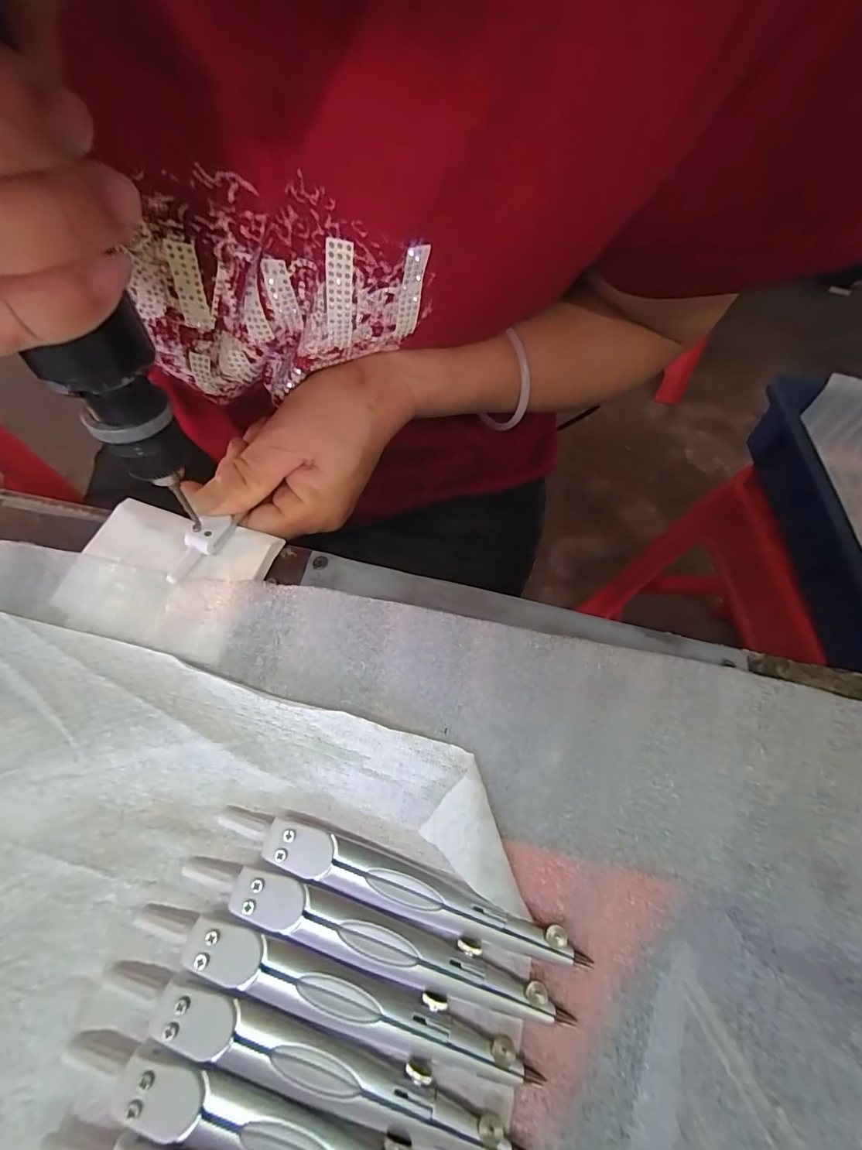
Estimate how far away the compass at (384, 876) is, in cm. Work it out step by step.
Endpoints: (220, 815), (590, 959)
Real size ≈ 13.3 cm
Size in pixels = √((590 − 220)² + (959 − 815)²) = 397 px
Focal length ≈ 450 px
Distance = focal length × real size ÷ size in pixels = 450 × 13.3 ÷ 397 = 15.1 cm
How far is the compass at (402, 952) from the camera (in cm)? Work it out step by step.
Endpoints: (186, 875), (556, 1004)
Real size ≈ 12.5 cm
Size in pixels = √((556 − 186)² + (1004 − 875)²) = 392 px
Distance = focal length × real size ÷ size in pixels = 450 × 12.5 ÷ 392 = 14.3 cm
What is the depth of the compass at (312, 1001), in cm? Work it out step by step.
Endpoints: (135, 921), (535, 1073)
Real size ≈ 13.1 cm
Size in pixels = √((535 − 135)² + (1073 − 921)²) = 428 px
Distance = focal length × real size ÷ size in pixels = 450 × 13.1 ÷ 428 = 13.8 cm
